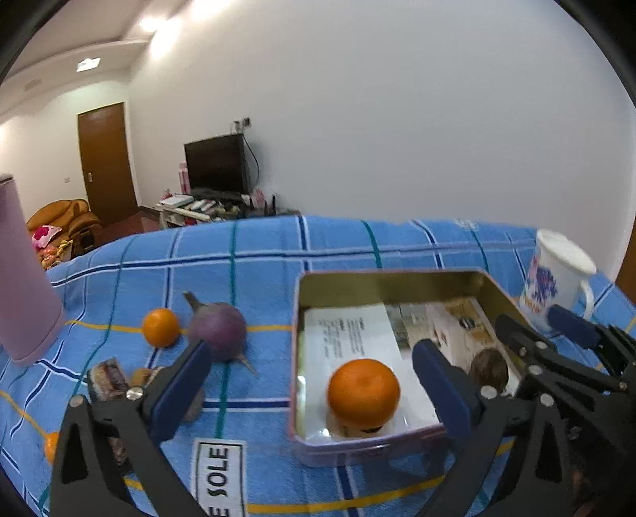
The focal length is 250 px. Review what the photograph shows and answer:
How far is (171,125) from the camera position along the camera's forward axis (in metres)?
1.952

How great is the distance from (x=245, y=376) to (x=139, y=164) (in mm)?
4082

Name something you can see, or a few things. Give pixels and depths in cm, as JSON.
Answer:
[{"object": "orange", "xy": [364, 392], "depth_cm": 12.6}]

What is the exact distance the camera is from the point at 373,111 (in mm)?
989

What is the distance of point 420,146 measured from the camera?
952 mm

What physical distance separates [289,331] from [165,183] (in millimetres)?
3096

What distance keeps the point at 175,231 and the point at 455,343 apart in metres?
0.346

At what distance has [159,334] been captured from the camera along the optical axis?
18.5 centimetres

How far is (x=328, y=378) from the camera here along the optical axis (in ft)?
0.573

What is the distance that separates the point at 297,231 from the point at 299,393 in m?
0.172

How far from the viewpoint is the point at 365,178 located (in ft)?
3.934

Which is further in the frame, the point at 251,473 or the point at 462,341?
the point at 462,341

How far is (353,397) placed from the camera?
12.5 cm

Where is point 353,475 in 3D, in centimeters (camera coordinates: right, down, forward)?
(2.6, 12.5, 10.9)

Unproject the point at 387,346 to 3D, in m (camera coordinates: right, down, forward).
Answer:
(0.067, 0.064, 0.198)

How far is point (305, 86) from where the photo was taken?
1.098m

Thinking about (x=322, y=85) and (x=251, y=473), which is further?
(x=322, y=85)

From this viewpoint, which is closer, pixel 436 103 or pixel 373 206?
pixel 436 103
